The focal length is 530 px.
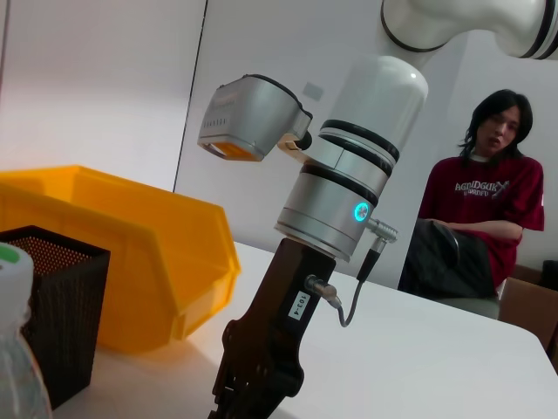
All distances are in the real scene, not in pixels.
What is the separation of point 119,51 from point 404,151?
1.402 ft

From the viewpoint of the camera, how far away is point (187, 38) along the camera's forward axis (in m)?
0.81

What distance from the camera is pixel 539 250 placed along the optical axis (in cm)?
286.4

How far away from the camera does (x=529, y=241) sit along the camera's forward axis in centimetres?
284.8

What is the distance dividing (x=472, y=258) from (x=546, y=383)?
1.41 m

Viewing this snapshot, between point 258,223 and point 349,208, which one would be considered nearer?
point 349,208

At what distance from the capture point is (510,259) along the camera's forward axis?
213.7 cm

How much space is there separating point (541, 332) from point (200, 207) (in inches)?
100.25

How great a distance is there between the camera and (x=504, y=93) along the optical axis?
7.350ft

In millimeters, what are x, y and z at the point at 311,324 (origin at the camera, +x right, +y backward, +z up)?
(44, -614, -130)

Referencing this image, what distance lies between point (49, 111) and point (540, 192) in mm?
2091

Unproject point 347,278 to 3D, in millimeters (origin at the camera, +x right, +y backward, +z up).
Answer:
(112, -806, -101)

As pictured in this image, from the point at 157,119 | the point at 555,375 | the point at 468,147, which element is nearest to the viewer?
the point at 555,375

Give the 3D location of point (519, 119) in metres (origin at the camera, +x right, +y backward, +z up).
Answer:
(1.007, -2.199, 0.382)

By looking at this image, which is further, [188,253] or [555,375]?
[555,375]

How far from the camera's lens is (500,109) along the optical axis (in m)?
2.21

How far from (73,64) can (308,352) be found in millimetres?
396

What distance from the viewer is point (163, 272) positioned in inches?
16.90

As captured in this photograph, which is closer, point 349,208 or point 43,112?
point 349,208

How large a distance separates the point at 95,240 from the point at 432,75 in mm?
550

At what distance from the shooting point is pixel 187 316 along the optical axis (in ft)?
1.48

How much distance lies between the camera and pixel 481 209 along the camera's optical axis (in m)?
2.30

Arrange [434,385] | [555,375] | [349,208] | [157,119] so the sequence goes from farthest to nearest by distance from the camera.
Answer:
[157,119]
[555,375]
[434,385]
[349,208]
